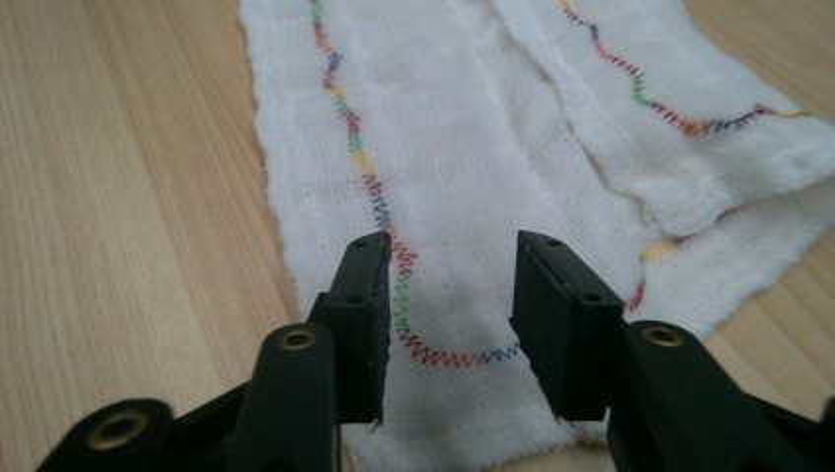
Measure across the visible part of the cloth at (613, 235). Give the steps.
Physical size ≈ 18.6 cm
Edge pixels: (282, 235), (818, 235)
Apparent size = 818 − 282 = 536 px
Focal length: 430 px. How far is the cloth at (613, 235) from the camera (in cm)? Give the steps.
Depth = focal length × physical size ÷ apparent size = 430 × 18.6 ÷ 536 = 14.9 cm
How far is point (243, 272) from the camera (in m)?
0.129
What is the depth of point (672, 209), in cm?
15.0
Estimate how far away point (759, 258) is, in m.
0.145
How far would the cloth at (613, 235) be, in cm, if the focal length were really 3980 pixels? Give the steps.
Depth = focal length × physical size ÷ apparent size = 3980 × 18.6 ÷ 536 = 138.1 cm
